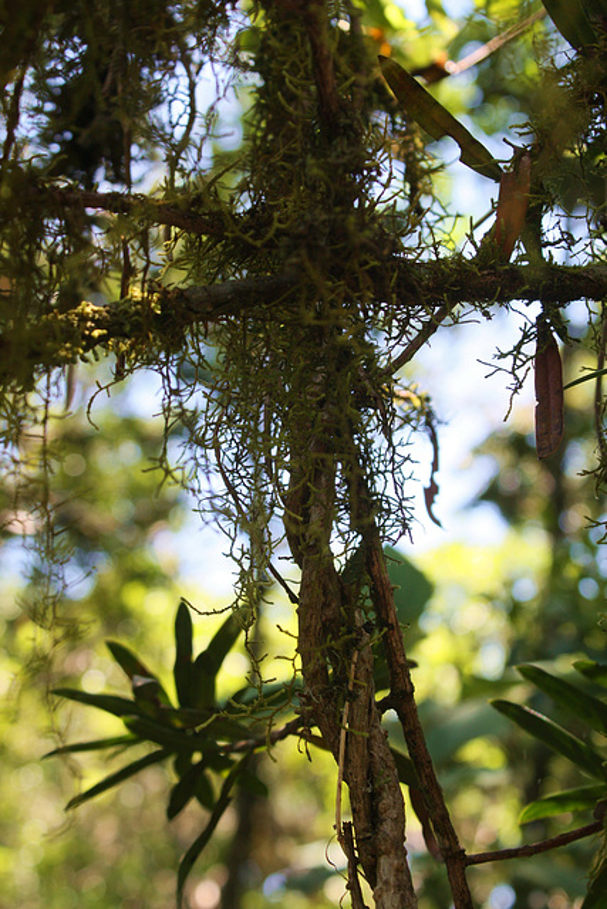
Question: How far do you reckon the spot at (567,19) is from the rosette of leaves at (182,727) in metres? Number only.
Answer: 0.514

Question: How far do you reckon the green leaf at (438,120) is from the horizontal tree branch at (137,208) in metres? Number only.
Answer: 0.188

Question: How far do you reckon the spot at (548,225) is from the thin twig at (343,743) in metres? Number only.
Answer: 0.306

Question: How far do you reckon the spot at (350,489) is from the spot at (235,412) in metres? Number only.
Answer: 0.087

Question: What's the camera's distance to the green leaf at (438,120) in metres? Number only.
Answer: 0.601

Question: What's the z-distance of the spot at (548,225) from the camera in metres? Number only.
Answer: 0.588

